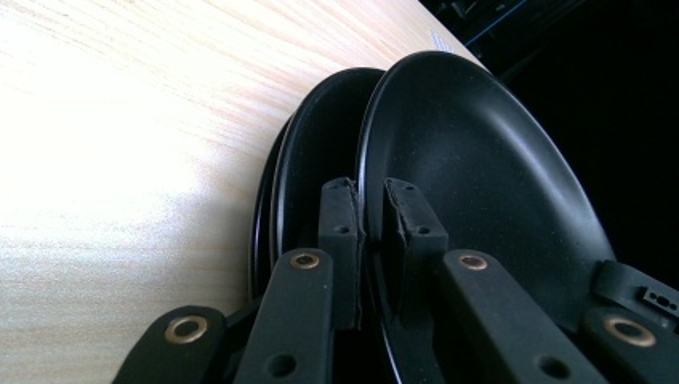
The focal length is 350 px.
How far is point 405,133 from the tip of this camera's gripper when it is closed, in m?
0.07

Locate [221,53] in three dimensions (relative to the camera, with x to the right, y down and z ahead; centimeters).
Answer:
(-5.3, -6.2, 15.5)

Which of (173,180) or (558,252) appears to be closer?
(173,180)

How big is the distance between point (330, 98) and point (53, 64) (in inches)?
3.40

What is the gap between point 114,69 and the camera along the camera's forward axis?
0.12m

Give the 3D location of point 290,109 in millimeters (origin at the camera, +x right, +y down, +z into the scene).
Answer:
(-24, -41, 171)

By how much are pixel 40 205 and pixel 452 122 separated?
0.19m

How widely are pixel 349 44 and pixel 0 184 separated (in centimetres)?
21.5

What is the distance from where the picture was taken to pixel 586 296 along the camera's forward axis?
202mm

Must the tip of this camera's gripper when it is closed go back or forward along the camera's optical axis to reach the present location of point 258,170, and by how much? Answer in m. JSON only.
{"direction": "forward", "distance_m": 0.028}

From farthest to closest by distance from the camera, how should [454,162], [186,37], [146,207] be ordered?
[454,162] → [186,37] → [146,207]

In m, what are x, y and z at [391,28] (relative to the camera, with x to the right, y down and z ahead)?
(0.049, -0.154, 0.325)

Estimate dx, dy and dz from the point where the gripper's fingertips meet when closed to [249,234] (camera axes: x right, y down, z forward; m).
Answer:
(-0.042, 0.008, 0.012)

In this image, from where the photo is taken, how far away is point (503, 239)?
7.87 inches

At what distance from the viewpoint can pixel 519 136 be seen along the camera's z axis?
8.81 inches

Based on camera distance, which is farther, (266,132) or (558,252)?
(558,252)

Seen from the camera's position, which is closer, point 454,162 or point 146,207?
point 146,207

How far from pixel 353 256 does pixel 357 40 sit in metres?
0.22

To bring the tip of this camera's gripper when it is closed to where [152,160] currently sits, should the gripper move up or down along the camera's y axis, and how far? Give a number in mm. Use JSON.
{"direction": "up", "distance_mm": 18}

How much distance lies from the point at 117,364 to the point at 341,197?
0.07 meters

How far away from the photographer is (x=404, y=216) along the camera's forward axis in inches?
3.31

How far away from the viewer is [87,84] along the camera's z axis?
0.11 m

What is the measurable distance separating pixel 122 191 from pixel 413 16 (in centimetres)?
38.5

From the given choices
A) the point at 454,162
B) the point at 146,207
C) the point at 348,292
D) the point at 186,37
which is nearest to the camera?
the point at 348,292

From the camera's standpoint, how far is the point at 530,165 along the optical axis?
22.4cm

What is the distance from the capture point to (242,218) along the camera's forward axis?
0.13 metres

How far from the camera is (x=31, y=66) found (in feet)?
0.33
